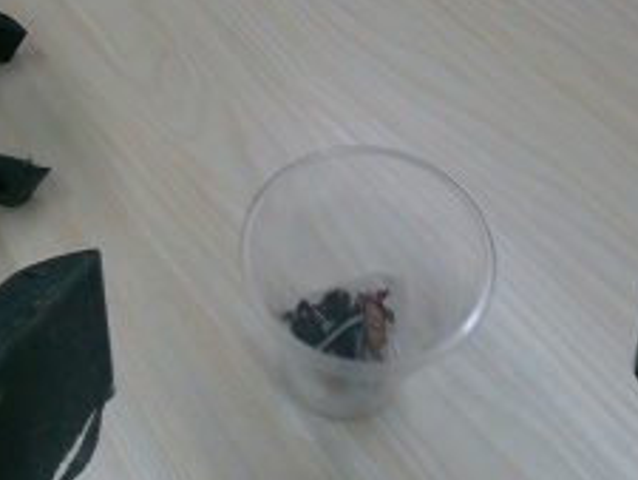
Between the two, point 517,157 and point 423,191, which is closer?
point 423,191

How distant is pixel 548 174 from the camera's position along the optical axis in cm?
30.1

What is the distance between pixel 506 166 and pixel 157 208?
0.169m

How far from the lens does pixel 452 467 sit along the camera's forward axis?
0.760 ft

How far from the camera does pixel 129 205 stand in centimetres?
28.5

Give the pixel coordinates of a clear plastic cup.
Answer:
(367,276)

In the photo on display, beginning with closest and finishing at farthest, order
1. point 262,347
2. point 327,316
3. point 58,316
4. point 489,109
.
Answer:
point 58,316 → point 327,316 → point 262,347 → point 489,109

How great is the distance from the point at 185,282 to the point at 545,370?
15.5cm

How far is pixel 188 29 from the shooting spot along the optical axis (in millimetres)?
344

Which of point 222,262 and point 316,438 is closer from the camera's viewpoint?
point 316,438

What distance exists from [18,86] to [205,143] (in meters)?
0.107

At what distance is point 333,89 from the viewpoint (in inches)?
12.76

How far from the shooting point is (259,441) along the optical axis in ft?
0.766

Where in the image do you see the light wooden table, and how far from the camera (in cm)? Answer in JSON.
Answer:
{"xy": [571, 66], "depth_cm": 33.9}

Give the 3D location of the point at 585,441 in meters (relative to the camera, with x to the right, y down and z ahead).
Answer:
(0.103, 0.078, 0.237)

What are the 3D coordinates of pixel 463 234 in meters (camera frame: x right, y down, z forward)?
(0.045, -0.002, 0.192)

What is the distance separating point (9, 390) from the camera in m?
0.066

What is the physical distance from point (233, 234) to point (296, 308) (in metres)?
0.066

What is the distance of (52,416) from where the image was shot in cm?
7.5
